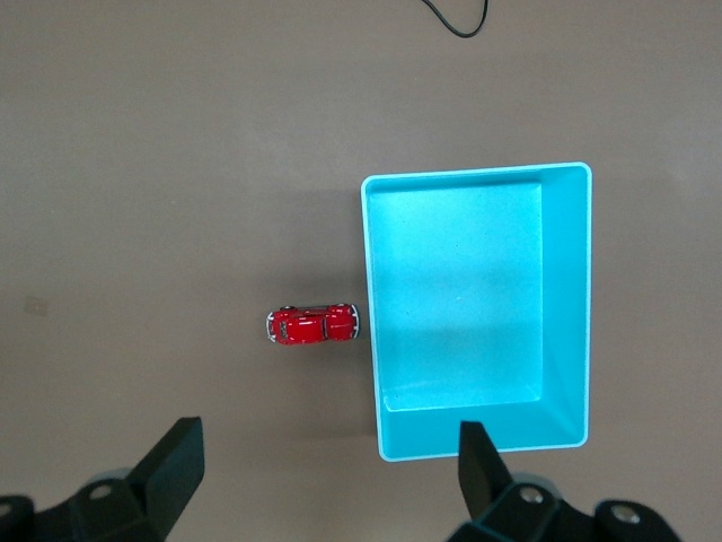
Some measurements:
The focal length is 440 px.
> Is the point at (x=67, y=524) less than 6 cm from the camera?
no
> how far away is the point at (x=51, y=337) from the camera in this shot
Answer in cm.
The point at (x=51, y=337) sits about 56.6 cm away.
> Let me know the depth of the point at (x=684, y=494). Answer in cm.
About 61.9 cm from the camera.
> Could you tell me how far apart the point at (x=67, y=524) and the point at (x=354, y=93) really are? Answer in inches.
Straight line: 20.2 in.
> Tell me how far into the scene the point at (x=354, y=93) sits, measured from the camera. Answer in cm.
Approximately 52.8 cm.
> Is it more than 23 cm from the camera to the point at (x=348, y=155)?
yes
